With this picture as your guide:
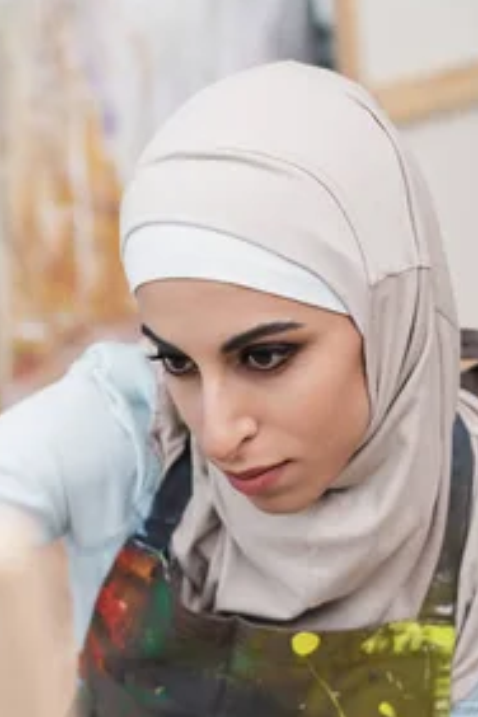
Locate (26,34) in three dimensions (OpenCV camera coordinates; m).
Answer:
(-0.34, -0.52, 2.93)

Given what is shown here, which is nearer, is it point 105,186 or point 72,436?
point 72,436

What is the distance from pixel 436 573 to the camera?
1278mm

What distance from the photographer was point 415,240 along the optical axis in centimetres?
120

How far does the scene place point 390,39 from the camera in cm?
331

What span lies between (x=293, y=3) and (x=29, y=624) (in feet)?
9.17

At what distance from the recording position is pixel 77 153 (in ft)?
9.84

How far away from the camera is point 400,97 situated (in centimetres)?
332

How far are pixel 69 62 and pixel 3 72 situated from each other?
11 cm

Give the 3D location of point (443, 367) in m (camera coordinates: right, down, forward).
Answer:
(0.14, 0.01, 1.24)

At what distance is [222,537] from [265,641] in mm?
84

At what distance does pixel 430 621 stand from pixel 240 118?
38cm

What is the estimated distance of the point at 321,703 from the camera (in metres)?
1.28

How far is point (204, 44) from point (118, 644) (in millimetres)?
1927

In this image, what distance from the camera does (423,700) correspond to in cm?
127

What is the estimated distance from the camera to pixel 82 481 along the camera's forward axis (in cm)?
130

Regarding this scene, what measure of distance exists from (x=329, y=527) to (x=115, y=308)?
188 cm

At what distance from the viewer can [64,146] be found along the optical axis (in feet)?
9.80

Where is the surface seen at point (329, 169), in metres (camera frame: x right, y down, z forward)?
(0.06, -0.12, 1.14)

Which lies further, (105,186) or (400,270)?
(105,186)
